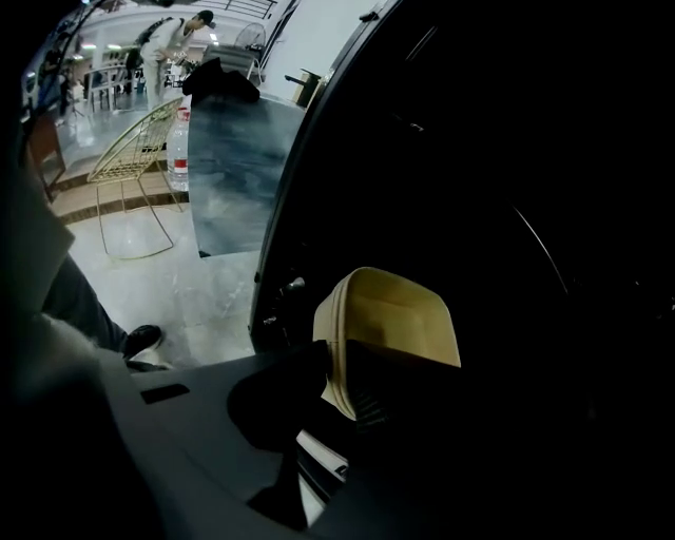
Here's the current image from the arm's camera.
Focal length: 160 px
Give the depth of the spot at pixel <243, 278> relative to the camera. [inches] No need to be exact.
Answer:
roughly 31 inches
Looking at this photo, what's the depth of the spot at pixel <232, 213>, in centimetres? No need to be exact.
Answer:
roughly 64 centimetres
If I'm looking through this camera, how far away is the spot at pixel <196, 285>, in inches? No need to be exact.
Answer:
roughly 25 inches
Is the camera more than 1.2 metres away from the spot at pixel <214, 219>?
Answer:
nope
